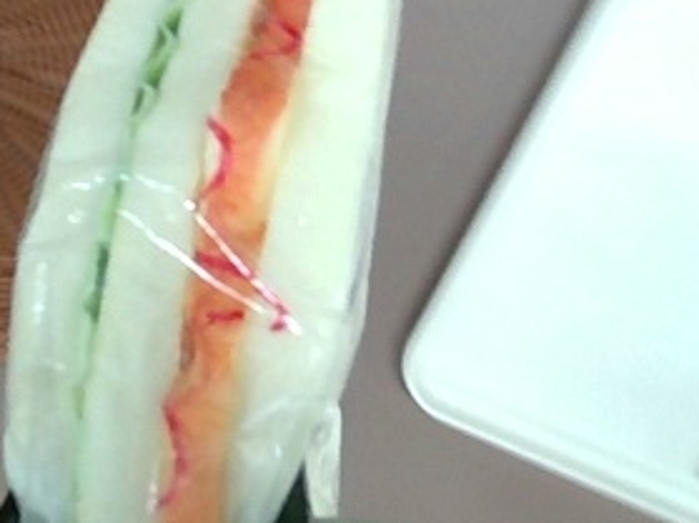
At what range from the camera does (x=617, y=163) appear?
49.5cm

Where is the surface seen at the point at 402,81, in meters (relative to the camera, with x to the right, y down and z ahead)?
(0.026, -0.091, 0.482)

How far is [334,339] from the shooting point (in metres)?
0.13

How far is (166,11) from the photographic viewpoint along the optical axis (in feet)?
0.48

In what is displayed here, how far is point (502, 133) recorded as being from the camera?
492 millimetres

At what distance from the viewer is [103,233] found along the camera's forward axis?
4.88 inches

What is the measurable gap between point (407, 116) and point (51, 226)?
0.38 metres

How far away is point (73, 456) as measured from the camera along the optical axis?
124 millimetres

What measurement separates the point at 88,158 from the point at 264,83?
26 mm

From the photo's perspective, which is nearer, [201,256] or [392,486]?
[201,256]

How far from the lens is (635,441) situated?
0.56 metres

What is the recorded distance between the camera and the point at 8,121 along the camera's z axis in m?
0.48

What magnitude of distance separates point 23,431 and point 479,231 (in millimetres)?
401

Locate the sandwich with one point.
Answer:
(206, 289)

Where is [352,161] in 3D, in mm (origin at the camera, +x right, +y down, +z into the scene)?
(0, -14, 132)

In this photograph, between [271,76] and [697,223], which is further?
[697,223]

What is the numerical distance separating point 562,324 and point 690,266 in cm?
7.1
